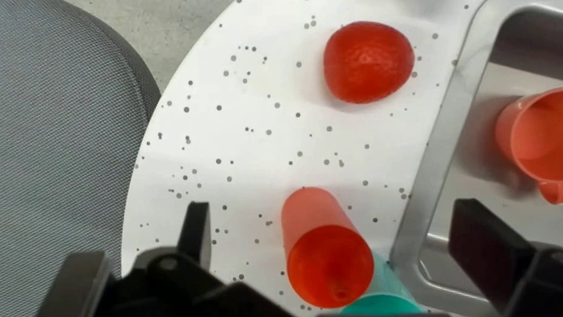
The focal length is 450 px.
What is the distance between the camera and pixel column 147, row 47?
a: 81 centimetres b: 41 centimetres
a
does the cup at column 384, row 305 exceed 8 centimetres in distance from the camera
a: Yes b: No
a
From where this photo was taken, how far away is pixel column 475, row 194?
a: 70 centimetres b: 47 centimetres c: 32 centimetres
c
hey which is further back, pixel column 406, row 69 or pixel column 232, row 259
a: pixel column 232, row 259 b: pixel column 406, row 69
a
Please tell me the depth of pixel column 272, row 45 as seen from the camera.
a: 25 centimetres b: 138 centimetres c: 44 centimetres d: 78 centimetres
a
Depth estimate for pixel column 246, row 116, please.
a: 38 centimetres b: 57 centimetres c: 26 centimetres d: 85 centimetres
c
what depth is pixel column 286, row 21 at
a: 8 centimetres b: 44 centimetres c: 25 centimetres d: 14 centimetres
c
